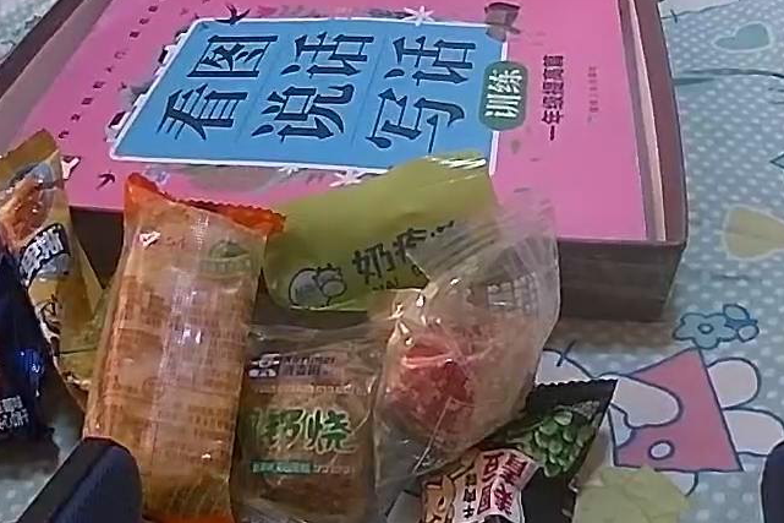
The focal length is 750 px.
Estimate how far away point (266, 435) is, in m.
0.190
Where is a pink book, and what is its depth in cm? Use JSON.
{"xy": [368, 92], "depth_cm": 32.9}
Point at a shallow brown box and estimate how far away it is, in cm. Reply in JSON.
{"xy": [662, 129], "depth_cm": 28.6}
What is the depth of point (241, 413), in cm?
19.5
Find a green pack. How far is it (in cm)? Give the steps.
Position in the image: (380, 245)
Edges: (360, 181), (395, 291)
Span in the image = sqrt((395 - 360)**2 + (291 - 181)**2) = 115 px
Real span ~ 3.5 cm
Distance from the camera = focal length * real span / span in the image = 750 * 3.5 / 115 = 22.8 cm
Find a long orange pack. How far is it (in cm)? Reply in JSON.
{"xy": [179, 361], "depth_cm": 18.6}
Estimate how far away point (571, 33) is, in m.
0.359
